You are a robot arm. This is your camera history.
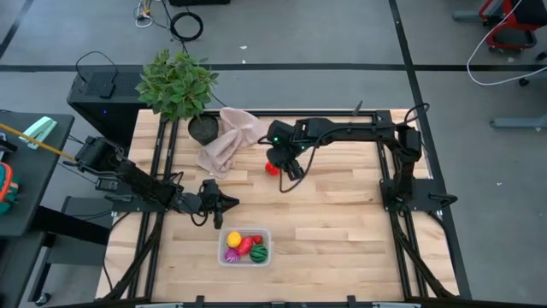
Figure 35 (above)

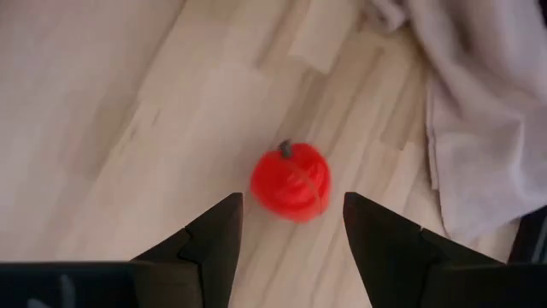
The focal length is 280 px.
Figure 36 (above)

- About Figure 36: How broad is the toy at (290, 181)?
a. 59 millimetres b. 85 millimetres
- a.
